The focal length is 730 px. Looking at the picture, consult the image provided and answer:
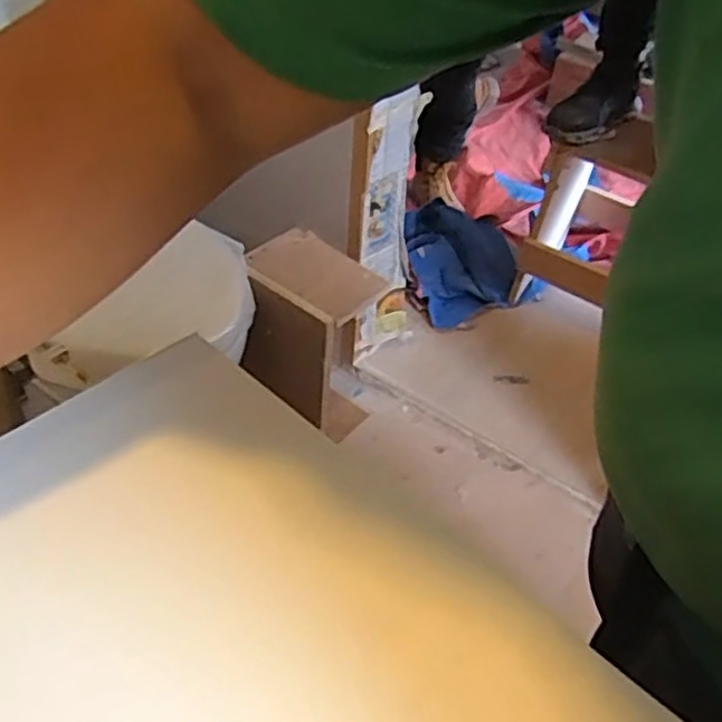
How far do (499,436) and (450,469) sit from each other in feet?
0.455

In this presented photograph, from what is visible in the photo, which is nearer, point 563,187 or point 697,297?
point 697,297

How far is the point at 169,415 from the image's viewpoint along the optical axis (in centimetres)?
35.4

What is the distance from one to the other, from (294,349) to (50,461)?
88.9 centimetres

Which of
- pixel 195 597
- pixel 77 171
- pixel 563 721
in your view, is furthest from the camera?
pixel 195 597

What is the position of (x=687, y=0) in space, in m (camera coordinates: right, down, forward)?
(0.099, -0.109, 0.221)

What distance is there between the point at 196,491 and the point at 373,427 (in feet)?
4.097

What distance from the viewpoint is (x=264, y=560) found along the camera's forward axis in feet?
1.022

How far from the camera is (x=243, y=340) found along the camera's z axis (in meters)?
1.183

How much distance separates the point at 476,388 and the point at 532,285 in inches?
13.27

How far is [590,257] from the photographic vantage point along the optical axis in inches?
78.17

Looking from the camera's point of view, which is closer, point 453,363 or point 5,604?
point 5,604

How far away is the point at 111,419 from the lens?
0.348 meters

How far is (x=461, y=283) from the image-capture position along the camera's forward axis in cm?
184.4

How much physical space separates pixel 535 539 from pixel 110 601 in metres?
1.211

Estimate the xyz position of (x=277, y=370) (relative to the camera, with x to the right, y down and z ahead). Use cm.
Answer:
(-13.7, 1.6, 119.8)

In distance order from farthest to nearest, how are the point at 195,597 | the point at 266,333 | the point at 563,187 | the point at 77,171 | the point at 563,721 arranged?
the point at 563,187 > the point at 266,333 > the point at 195,597 > the point at 563,721 > the point at 77,171

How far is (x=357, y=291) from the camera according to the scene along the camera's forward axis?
49.76 inches

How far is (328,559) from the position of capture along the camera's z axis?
1.028 feet

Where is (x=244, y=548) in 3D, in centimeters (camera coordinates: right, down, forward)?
(-5.0, 8.1, 31.4)

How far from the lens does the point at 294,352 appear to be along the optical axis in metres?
1.215

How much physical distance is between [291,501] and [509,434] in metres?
1.277

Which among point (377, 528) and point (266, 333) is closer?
point (377, 528)
